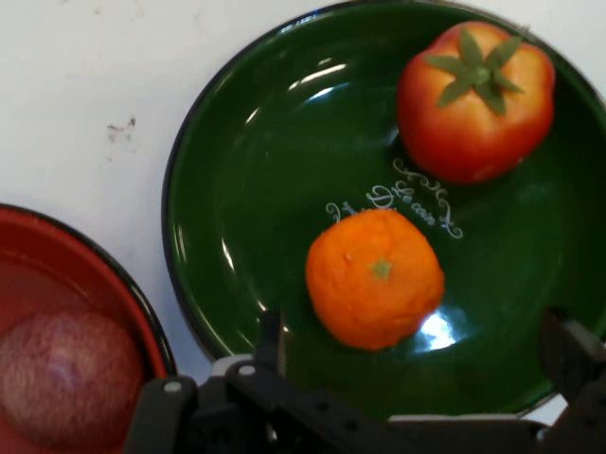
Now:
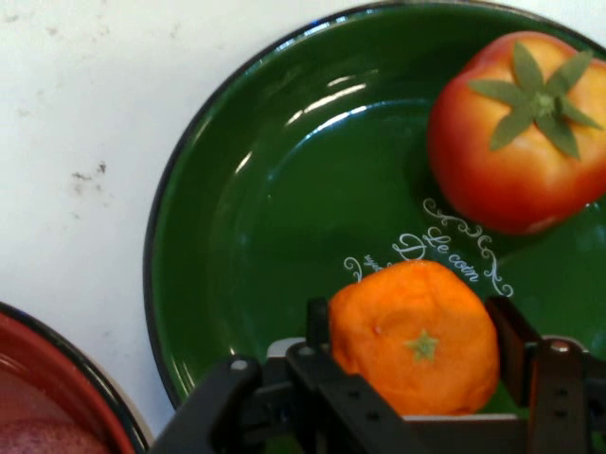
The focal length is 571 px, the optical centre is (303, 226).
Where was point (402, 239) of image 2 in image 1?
[375, 190]
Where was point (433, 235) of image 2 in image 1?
[400, 187]
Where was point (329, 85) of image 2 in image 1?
[320, 63]
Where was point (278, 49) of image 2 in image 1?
[281, 32]
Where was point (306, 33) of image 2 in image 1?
[302, 21]
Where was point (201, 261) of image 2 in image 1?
[209, 200]
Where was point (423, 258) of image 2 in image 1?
[390, 206]
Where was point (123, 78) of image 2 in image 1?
[151, 53]
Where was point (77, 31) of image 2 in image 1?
[114, 14]
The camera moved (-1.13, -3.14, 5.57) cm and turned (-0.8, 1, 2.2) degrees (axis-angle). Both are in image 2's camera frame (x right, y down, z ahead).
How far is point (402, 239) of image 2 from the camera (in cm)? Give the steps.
In image 1: (375, 190)
Lens distortion: small
Corrected for the turn = (375, 190) rotated by (0.8, -1, -2.2) degrees = (363, 180)
Shift in y = 180 − 239 = -59 px
Pixels from centre = 180 − 226 = -46 px
Depth = (focal length × move down − pixels from centre × move ahead) / shift = (571 × (-3.14) − (-46) × 5.57) / (-59) = (-1792.94 − (-256.22)) / (-59) = -1536.72 / (-59) = 26.0 cm
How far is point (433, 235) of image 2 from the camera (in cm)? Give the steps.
In image 1: (400, 187)
Lens distortion: small
Corrected for the turn = (400, 187) rotated by (0.8, -1, -2.2) degrees = (388, 176)
Shift in y = 176 − 235 = -59 px
Pixels from centre = 176 − 226 = -50 px
Depth = (focal length × move down − pixels from centre × move ahead) / shift = (571 × (-3.14) − (-50) × 5.57) / (-59) = (-1792.94 − (-278.5)) / (-59) = -1514.44 / (-59) = 25.7 cm
